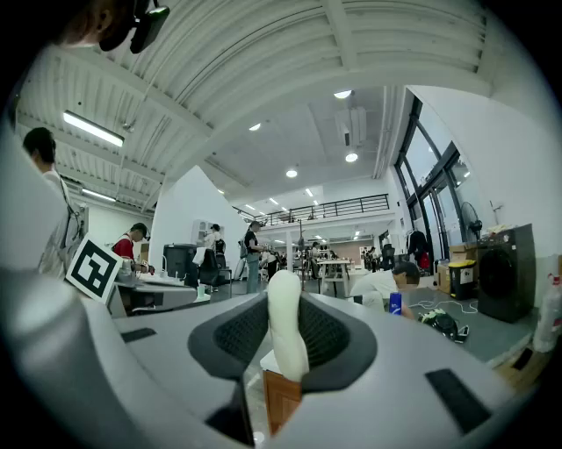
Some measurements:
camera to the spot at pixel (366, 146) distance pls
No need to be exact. 455 cm from the camera.
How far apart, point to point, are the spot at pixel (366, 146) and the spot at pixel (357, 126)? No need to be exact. Approximately 118 cm.
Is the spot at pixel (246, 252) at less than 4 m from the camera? yes
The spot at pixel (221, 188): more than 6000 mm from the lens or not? yes
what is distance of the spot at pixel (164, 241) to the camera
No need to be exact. 227 cm.
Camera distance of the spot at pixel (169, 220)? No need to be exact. Maybe 244 cm.
